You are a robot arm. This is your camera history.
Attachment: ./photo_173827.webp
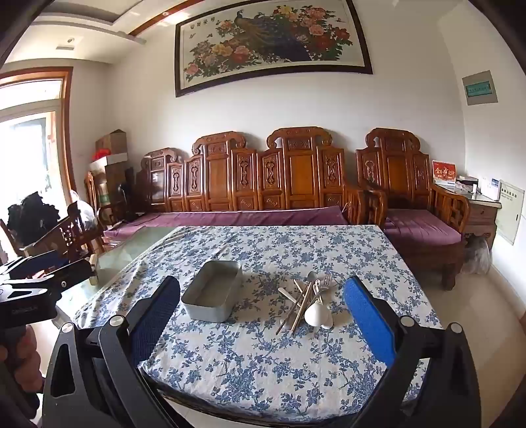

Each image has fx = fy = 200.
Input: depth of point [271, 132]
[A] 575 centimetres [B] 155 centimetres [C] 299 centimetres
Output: [B] 155 centimetres
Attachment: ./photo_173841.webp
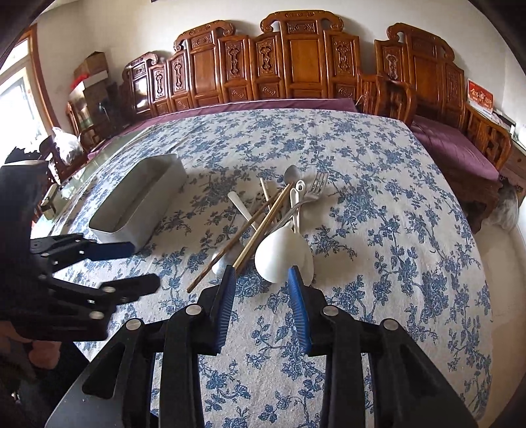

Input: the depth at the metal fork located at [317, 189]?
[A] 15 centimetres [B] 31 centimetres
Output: [B] 31 centimetres
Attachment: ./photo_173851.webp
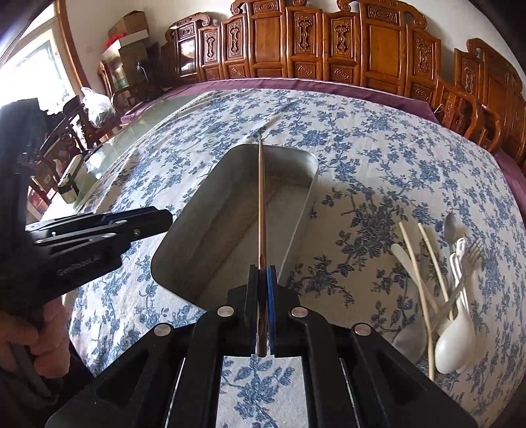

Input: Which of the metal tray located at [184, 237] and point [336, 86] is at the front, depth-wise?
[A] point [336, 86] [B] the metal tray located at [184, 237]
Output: [B] the metal tray located at [184, 237]
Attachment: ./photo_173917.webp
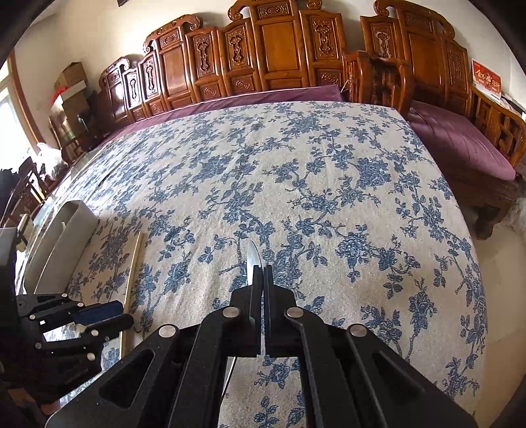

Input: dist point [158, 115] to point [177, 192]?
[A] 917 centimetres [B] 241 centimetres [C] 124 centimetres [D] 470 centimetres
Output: [C] 124 centimetres
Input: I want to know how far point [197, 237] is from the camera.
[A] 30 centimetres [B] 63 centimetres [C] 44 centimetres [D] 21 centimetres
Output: [D] 21 centimetres
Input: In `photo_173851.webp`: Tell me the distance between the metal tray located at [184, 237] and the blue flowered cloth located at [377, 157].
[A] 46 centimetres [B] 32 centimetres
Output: [B] 32 centimetres
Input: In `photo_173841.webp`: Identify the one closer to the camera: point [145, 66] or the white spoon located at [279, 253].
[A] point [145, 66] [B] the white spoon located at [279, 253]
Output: [B] the white spoon located at [279, 253]
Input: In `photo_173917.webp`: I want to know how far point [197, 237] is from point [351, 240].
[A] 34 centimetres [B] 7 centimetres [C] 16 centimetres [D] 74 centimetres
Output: [C] 16 centimetres
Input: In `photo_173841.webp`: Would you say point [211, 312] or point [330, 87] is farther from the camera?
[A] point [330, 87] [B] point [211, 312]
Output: [A] point [330, 87]
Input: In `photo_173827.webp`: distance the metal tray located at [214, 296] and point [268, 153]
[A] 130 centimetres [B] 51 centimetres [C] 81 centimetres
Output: [A] 130 centimetres
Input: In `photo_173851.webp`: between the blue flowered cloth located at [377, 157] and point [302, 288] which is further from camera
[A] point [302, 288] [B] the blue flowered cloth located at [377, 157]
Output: [B] the blue flowered cloth located at [377, 157]
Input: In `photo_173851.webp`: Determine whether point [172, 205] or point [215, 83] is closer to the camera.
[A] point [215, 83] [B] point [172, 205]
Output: [B] point [172, 205]
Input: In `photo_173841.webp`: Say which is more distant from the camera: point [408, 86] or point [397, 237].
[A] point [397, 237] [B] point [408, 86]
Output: [B] point [408, 86]
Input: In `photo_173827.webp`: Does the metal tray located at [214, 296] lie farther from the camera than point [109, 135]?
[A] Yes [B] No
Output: [B] No
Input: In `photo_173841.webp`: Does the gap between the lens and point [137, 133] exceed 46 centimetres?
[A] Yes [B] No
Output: [A] Yes
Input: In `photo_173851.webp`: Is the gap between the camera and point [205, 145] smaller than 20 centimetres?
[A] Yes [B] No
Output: [B] No
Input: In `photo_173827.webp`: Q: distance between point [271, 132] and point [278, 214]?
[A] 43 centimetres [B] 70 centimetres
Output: [B] 70 centimetres
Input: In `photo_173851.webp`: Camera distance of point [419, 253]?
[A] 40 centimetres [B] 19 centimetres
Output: [B] 19 centimetres
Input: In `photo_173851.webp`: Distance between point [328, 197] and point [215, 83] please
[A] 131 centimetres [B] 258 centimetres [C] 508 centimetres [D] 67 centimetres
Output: [A] 131 centimetres
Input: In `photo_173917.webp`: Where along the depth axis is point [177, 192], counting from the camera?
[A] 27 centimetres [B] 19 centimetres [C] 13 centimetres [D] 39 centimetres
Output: [A] 27 centimetres
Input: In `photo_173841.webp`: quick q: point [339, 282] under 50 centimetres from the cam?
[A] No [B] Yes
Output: [B] Yes
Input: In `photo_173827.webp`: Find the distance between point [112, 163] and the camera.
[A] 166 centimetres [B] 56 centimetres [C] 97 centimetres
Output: [A] 166 centimetres
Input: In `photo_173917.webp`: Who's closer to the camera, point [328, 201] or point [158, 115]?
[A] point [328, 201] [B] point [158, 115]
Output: [A] point [328, 201]
